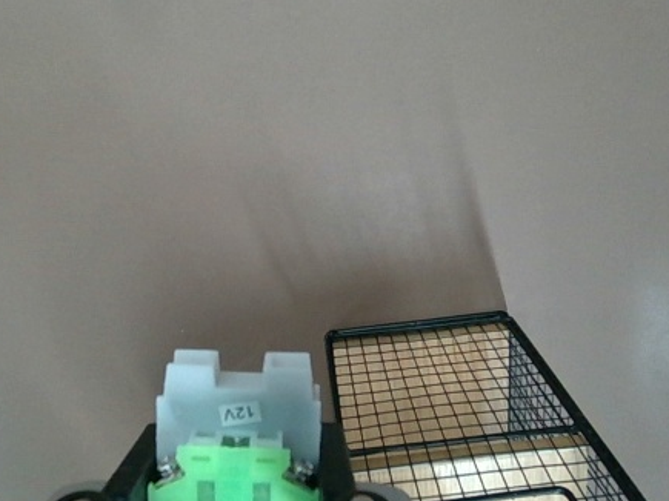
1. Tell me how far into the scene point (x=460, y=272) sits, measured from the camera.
~51.2 cm
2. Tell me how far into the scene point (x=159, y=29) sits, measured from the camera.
~42.2 cm
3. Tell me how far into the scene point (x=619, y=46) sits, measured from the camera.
~45.5 cm
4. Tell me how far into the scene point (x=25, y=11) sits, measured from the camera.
~40.9 cm
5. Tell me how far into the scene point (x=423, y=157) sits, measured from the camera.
~47.3 cm
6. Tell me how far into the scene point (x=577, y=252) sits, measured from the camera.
~51.3 cm
